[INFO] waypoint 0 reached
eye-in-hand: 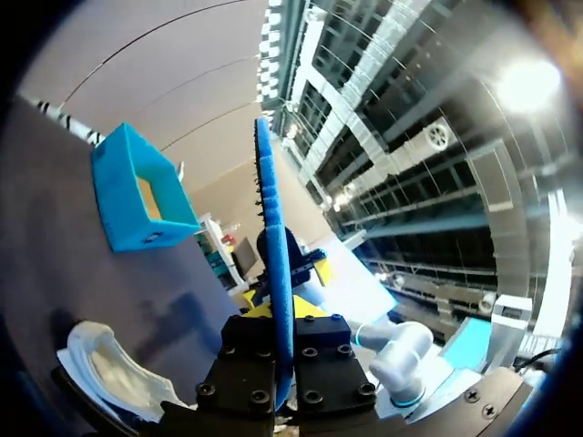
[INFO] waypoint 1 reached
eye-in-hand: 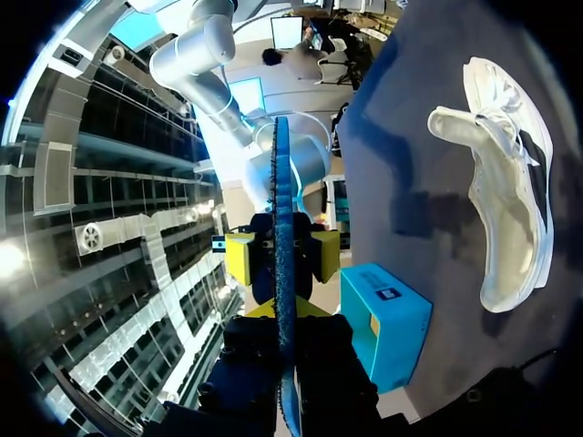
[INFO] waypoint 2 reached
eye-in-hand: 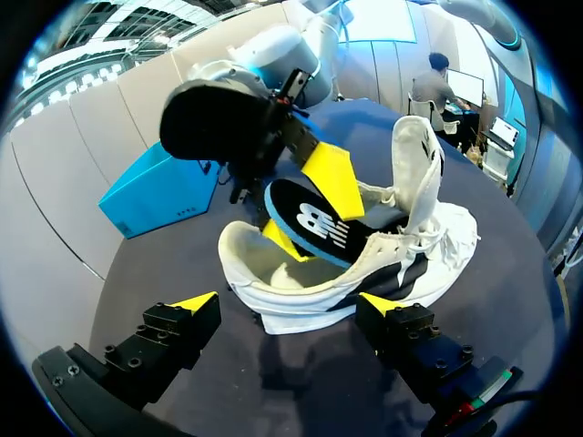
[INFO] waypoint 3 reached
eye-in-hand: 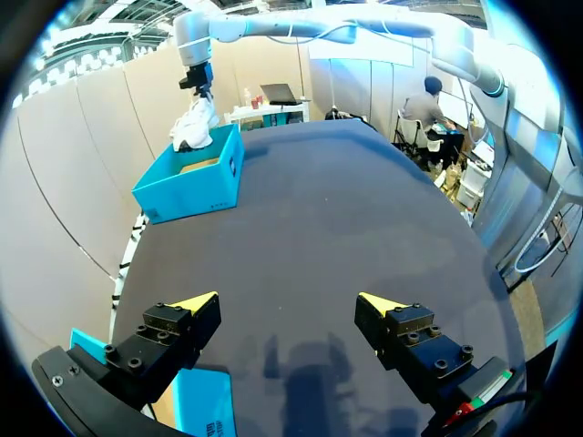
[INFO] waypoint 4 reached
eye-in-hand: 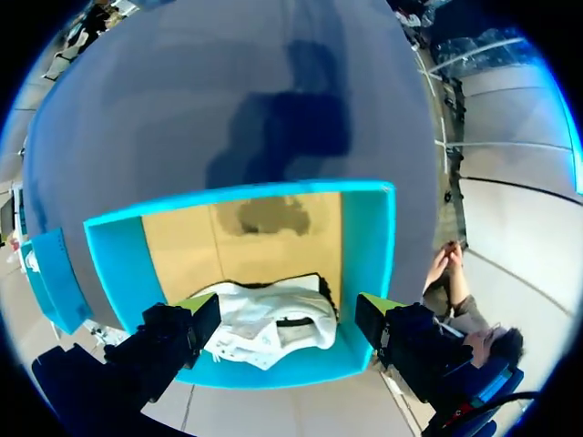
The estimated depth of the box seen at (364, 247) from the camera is 24 cm.
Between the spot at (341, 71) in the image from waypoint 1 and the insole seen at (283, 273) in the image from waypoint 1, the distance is 219 cm.
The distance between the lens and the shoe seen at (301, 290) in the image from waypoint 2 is 13 cm.
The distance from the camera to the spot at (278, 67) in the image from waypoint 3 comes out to 170 cm.
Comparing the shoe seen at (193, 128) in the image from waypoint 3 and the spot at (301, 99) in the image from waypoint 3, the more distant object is the spot at (301, 99) in the image from waypoint 3.
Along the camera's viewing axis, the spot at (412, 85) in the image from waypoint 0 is 278 cm out.
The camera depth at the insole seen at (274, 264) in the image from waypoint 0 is 7 cm.
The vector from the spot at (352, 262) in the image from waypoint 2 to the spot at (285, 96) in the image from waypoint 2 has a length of 12 cm.
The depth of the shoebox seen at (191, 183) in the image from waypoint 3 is 44 cm.
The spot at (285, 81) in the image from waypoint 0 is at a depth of 549 cm.
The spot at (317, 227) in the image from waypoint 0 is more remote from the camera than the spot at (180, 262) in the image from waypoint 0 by 182 cm.
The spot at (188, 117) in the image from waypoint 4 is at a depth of 25 cm.
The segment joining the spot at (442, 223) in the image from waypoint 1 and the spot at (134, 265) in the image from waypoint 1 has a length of 551 cm.
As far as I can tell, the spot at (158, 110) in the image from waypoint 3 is 174 cm from the camera.
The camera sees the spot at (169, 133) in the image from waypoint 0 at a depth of 178 cm.
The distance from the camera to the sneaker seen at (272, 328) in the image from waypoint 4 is 23 cm.
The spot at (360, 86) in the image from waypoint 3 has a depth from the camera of 170 cm.
